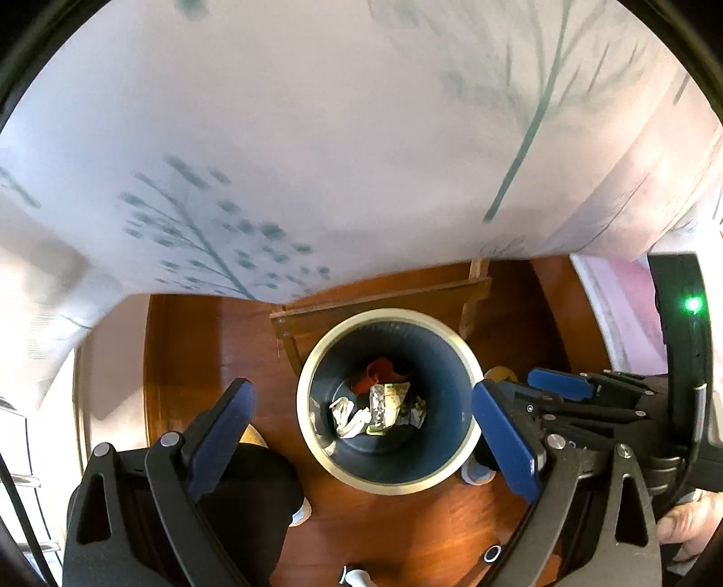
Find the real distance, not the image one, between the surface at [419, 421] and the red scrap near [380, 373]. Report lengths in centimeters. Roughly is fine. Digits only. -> 12
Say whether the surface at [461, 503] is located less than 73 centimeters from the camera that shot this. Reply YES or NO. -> YES.
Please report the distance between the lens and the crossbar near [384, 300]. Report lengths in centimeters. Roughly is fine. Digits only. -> 45
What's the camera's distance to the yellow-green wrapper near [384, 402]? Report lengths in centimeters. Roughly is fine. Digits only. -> 46
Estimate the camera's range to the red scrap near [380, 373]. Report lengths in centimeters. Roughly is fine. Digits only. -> 47
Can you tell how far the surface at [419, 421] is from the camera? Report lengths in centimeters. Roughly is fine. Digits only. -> 48
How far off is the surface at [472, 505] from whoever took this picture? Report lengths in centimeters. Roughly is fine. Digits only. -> 44
